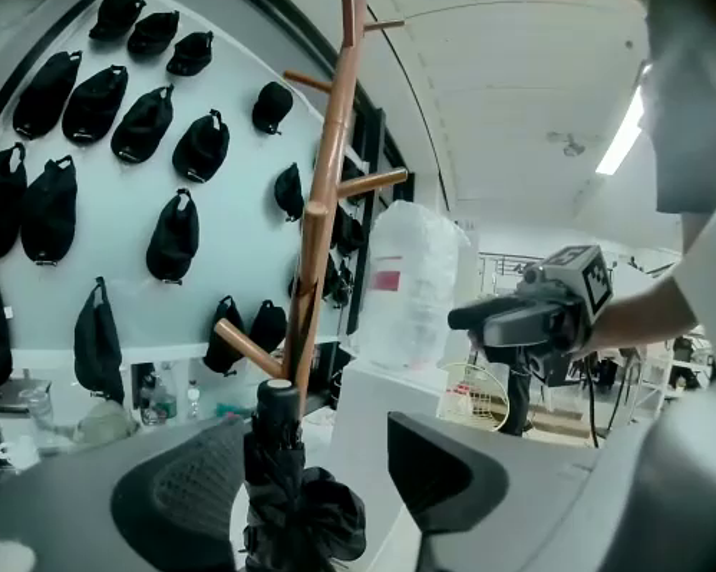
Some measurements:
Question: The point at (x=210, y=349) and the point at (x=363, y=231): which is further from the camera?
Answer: point at (x=363, y=231)

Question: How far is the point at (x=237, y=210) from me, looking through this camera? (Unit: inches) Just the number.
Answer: 26.9

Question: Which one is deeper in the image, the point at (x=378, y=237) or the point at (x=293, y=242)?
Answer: point at (x=293, y=242)

